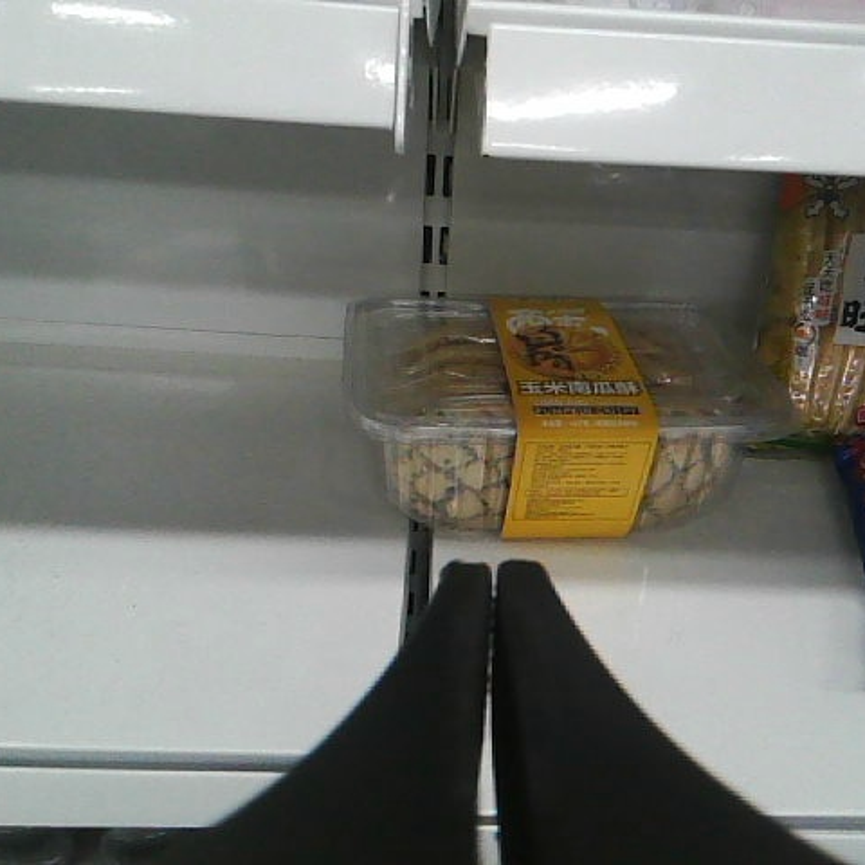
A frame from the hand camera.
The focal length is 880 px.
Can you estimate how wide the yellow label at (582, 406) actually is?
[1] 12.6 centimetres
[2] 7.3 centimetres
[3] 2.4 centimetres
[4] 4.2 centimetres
2
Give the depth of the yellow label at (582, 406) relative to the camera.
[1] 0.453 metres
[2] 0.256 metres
1
